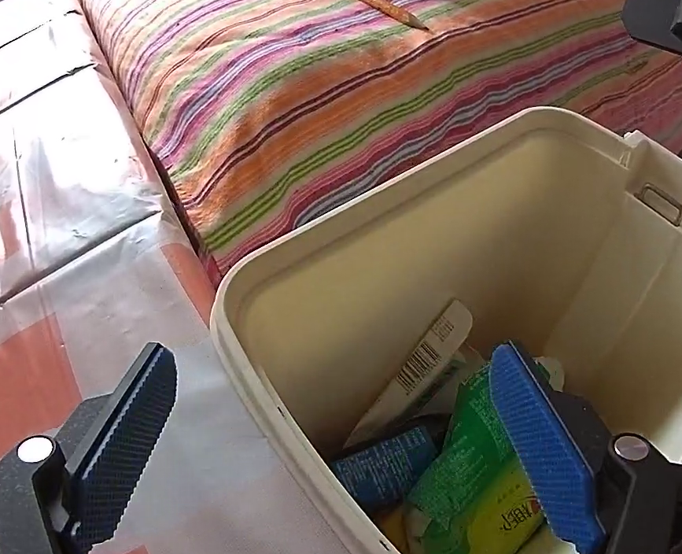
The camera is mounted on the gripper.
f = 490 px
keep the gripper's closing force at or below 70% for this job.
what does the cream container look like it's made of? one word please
plastic
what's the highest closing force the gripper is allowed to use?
the closing force can go up to 70%.
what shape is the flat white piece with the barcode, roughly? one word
rectangular
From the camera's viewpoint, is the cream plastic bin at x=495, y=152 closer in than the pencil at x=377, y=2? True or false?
true
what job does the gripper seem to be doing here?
putting items in a bin or taking them out
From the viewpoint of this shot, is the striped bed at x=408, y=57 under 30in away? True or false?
true
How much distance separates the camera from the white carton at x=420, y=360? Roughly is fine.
about 12in
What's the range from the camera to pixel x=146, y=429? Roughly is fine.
about 4in
